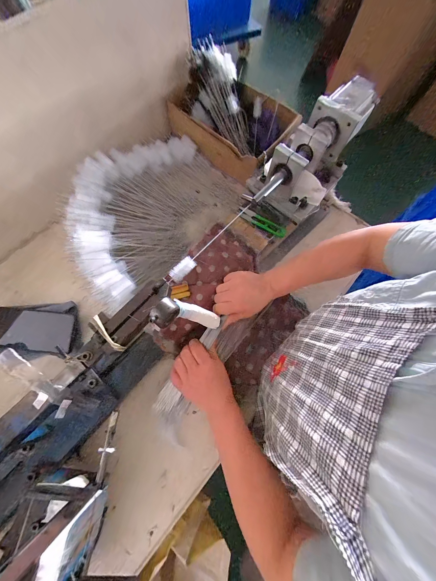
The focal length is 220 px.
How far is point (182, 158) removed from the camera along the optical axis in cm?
54.1

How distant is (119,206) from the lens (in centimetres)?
45.8

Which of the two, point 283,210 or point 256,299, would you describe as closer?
point 256,299

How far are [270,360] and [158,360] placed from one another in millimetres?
208

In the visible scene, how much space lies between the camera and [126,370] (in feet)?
1.27

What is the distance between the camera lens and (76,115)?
0.43m

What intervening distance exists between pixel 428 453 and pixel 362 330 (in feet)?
0.38

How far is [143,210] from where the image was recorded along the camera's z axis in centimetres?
48.5

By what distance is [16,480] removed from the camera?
13.28 inches

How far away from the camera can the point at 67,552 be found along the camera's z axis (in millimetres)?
219

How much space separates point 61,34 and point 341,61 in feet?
1.82

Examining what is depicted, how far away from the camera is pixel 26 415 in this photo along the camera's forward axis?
24.7 centimetres

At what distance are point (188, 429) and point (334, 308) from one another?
320 mm

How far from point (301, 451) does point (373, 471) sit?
0.210 ft

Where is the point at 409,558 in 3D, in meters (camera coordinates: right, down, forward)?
(0.114, 0.160, 0.129)

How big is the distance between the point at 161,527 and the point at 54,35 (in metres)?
0.80

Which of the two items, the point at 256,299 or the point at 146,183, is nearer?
the point at 256,299

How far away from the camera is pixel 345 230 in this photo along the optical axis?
0.53 meters

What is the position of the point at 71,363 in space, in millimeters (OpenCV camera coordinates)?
(-184, 92, 273)

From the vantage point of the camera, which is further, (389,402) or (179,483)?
(179,483)

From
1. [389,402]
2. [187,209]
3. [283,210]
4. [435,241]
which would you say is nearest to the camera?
[389,402]

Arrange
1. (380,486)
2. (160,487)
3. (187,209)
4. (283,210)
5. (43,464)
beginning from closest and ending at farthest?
(380,486)
(43,464)
(160,487)
(283,210)
(187,209)

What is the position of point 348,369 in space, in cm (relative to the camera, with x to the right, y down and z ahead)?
(13.2, 8.0, 21.9)
